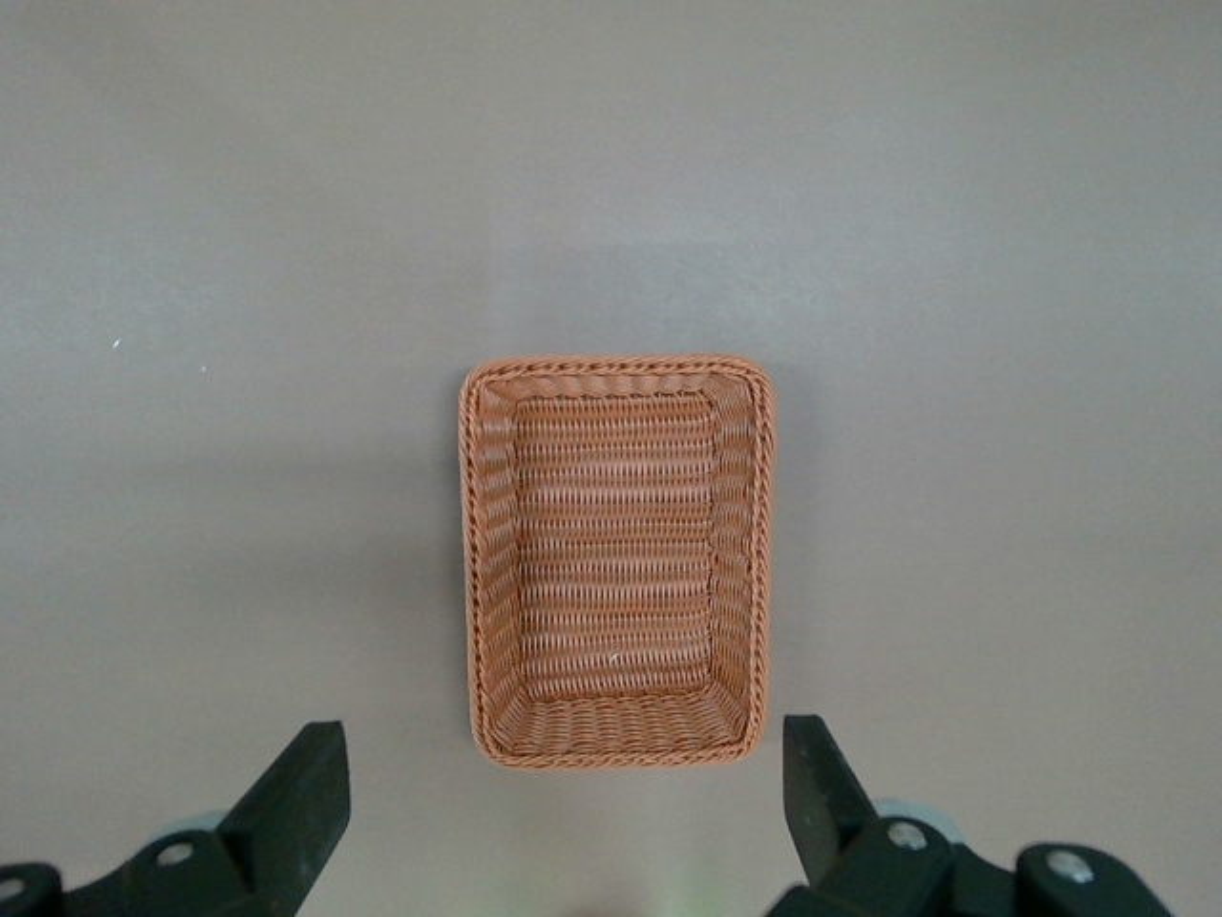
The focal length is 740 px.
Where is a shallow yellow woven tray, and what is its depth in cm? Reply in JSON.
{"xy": [617, 472], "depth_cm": 63.5}
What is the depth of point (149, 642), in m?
0.654
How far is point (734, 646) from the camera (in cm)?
63.5
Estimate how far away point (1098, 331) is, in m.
0.626
